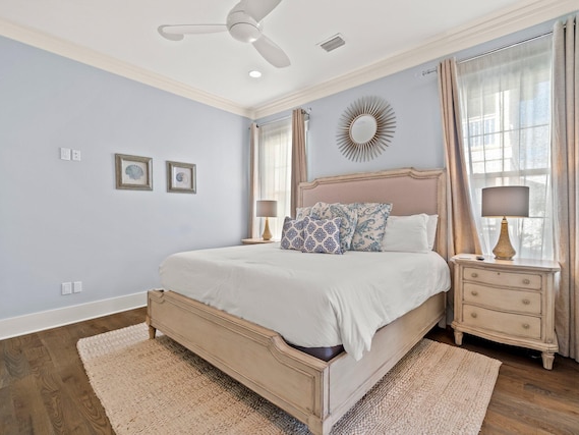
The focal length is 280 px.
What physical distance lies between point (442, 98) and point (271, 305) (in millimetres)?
2577

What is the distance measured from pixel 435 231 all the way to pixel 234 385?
219 centimetres

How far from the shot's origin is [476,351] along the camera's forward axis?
2.23 meters

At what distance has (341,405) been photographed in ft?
4.49

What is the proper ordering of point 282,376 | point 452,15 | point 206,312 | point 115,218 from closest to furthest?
point 282,376
point 206,312
point 452,15
point 115,218

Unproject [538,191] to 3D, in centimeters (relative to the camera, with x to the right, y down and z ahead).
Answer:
(205, -22, 235)

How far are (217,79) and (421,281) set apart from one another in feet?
10.9

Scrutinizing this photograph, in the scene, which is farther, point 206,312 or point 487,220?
point 487,220

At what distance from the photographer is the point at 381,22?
2543mm

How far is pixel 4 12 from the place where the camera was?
239 centimetres

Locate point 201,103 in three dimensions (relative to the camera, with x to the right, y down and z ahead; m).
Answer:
(-1.25, -1.63, 4.07)

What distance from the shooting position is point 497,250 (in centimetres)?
231

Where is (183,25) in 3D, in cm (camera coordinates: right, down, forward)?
(-75, -136, 202)

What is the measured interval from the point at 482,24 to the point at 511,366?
2.81m

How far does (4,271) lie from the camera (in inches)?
99.7

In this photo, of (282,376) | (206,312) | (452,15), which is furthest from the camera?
(452,15)

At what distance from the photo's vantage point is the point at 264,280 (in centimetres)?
160

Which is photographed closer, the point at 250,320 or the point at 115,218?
the point at 250,320

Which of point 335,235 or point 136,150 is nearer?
point 335,235

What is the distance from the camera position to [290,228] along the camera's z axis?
2.84m

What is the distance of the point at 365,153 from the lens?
3.43m

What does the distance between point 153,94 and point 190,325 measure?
2.93 metres

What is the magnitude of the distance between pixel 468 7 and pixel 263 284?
2779mm
